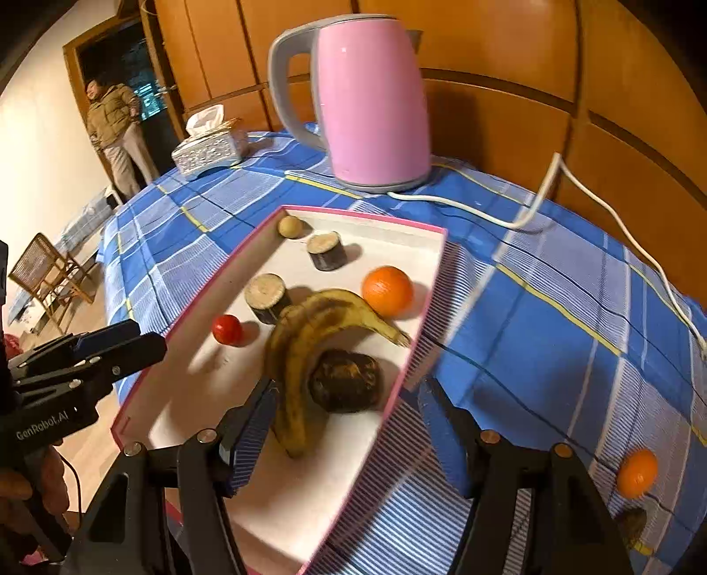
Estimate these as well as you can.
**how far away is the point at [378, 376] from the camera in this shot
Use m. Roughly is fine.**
0.16 m

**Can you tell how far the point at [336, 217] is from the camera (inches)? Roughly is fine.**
11 in

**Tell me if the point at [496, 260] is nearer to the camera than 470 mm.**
yes

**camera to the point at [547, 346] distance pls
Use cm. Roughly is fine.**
18 cm

